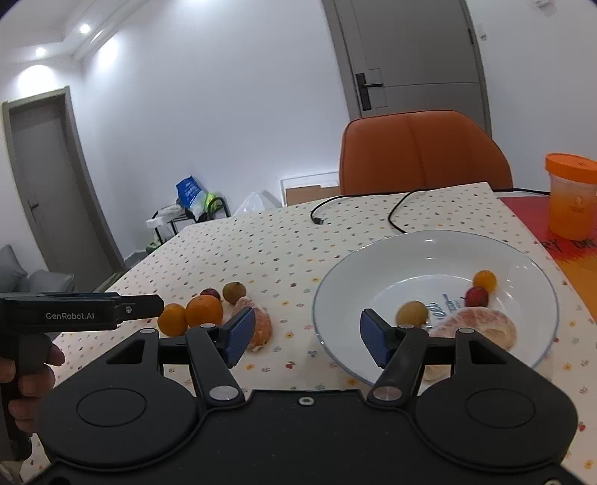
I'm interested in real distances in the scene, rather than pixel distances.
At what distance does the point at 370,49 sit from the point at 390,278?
1.61m

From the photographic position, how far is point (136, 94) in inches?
68.67

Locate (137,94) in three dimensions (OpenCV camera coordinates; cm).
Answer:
(-139.5, -126.5, 173.7)

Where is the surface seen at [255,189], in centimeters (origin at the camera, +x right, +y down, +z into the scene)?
(-36.7, -40.9, 193.4)

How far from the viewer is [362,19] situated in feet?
4.00

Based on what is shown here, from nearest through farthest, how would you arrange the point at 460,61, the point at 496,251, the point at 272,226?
the point at 496,251, the point at 272,226, the point at 460,61

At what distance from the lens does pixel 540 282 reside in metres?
0.17

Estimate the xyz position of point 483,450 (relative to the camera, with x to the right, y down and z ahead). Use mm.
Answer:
(33, 38, 33)

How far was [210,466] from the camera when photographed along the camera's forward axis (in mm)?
35

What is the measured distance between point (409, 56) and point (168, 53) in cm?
170.5

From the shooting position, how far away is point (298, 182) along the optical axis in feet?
5.94

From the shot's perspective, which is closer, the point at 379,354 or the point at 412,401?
the point at 412,401

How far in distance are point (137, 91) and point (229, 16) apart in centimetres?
99.7

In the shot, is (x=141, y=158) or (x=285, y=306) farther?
(x=141, y=158)

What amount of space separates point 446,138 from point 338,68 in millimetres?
1122

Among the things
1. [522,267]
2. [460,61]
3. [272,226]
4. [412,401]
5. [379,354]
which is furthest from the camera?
[460,61]

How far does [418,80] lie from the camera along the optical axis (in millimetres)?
1330

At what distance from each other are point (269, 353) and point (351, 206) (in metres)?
0.35

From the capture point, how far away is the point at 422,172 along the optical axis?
2.150 feet

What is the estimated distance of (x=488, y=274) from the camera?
8.57 inches

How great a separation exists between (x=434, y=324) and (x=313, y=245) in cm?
22.6

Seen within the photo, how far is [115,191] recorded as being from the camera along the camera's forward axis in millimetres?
2264

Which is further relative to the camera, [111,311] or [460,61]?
[460,61]
